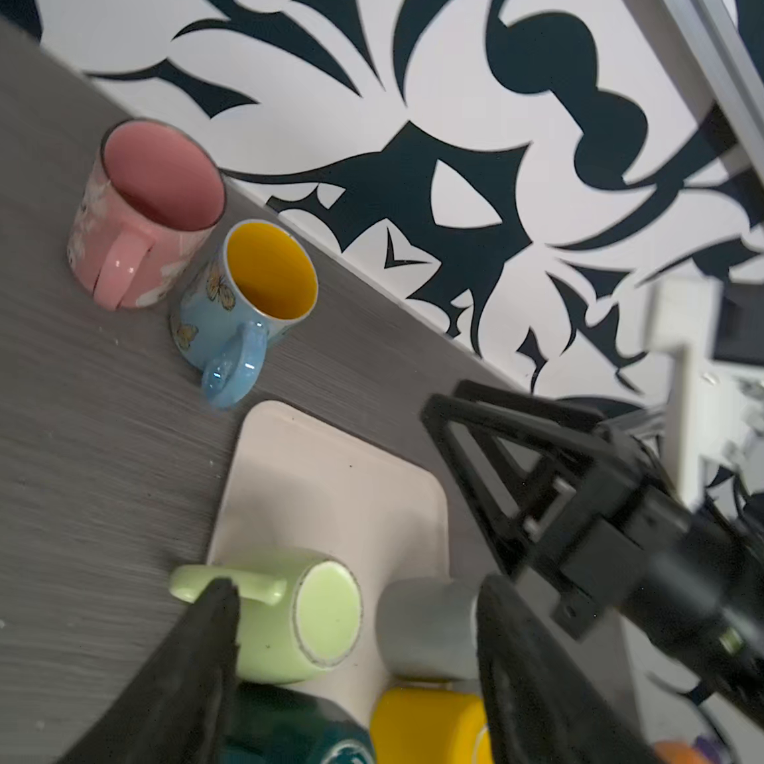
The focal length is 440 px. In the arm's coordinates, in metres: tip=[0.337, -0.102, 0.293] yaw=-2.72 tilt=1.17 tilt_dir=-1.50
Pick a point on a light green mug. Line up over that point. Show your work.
Light green mug: pixel (299, 589)
Spot straight below the gripper: (60, 644)
Gap right in the image ≈ 0.101 m
Gap up in the image ≈ 0.025 m
Image right, in the arm's axes = (cos(yaw), sin(yaw)) = (cos(-2.72), sin(-2.72)) = (-0.912, -0.409)
Image up, in the arm's axes = (-sin(yaw), cos(yaw)) = (0.409, -0.912)
Move = gap right · image right + gap up · image up = 0.101 · (-0.912, -0.409) + 0.025 · (0.409, -0.912) = (-0.082, -0.064) m
Target = tip + move = (0.337, -0.102) + (-0.082, -0.064) = (0.255, -0.166) m
Length of the move = √((-0.082)² + (-0.064)²) = 0.104 m
Lined up already (within 0.02 m)? 0.104 ≥ 0.02, so no
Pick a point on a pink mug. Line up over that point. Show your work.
Pink mug: pixel (118, 241)
Spot straight below the gripper: (60, 644)
Gap right in the image ≈ -0.053 m (measured in the arm's xy plane; from this camera angle, the point appears right of the landing spot)
Gap up in the image ≈ 0.196 m
Image right, in the arm's axes = (cos(yaw), sin(yaw)) = (cos(-2.72), sin(-2.72)) = (-0.912, -0.409)
Image up, in the arm's axes = (-sin(yaw), cos(yaw)) = (0.409, -0.912)
Move = gap right · image right + gap up · image up = -0.053 · (-0.912, -0.409) + 0.196 · (0.409, -0.912) = (0.129, -0.157) m
Target = tip + move = (0.337, -0.102) + (0.129, -0.157) = (0.466, -0.259) m
Length of the move = √(0.129² + (-0.157)²) = 0.203 m
Lined up already (within 0.02 m)? 0.203 ≥ 0.02, so no
